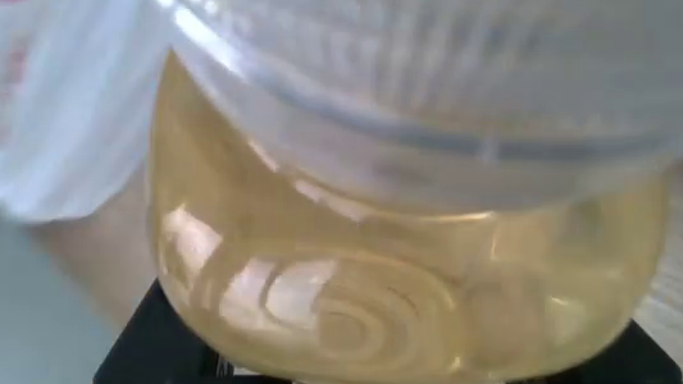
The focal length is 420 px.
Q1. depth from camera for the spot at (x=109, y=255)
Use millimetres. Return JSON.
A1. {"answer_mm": 314}

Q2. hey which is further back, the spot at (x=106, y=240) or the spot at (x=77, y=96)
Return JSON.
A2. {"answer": "spot at (x=106, y=240)"}

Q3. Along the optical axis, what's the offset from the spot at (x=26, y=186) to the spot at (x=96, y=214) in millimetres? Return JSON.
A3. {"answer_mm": 60}

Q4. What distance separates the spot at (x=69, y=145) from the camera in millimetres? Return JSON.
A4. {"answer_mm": 273}

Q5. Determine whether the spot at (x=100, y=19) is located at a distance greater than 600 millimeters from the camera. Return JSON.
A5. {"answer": false}

